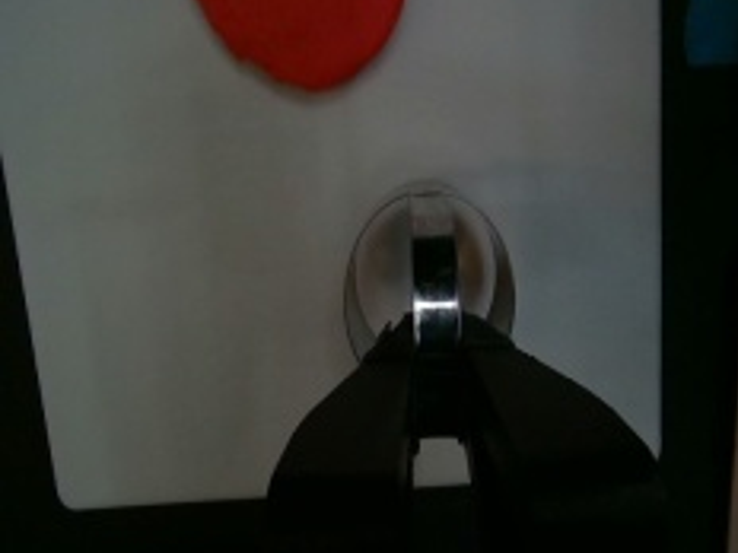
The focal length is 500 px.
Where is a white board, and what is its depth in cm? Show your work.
Location: (189, 220)
Edge pixels: (11, 189), (657, 184)
Apparent size = sqrt((657 - 11)^2 + (189 - 184)^2) = 646 px
Actual size: about 28.5 cm
Distance = focal length * actual size / apparent size = 500 * 28.5 / 646 = 22.1 cm
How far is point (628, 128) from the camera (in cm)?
21.3
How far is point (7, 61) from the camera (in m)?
0.216
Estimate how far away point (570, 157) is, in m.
0.214
